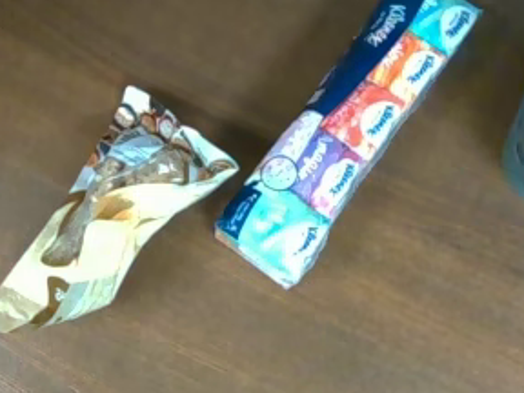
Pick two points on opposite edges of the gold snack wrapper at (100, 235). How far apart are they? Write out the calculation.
Actual span ≈ 17.9 cm
Edges: (33, 325), (184, 126)
Span in pixels = √((184 - 33)² + (325 - 126)²) = 250 px
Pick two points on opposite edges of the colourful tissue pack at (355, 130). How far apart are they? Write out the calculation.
Actual span ≈ 6.8 cm
Edges: (309, 99), (385, 150)
Span in pixels = √((385 - 309)² + (150 - 99)²) = 92 px
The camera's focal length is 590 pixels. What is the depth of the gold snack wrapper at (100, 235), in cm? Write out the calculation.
Depth = focal length · actual span / span in pixels = 590 · 17.9 / 250 = 42.2 cm
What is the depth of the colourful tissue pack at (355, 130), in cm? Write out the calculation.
Depth = focal length · actual span / span in pixels = 590 · 6.8 / 92 = 43.6 cm
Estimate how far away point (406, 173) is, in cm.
49.5
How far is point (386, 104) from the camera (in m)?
0.444
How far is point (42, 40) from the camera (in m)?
0.508
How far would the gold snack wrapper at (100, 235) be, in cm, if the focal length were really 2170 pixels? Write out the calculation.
Depth = focal length · actual span / span in pixels = 2170 · 17.9 / 250 = 155.4 cm
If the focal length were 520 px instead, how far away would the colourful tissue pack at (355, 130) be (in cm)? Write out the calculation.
Depth = focal length · actual span / span in pixels = 520 · 6.8 / 92 = 38.4 cm
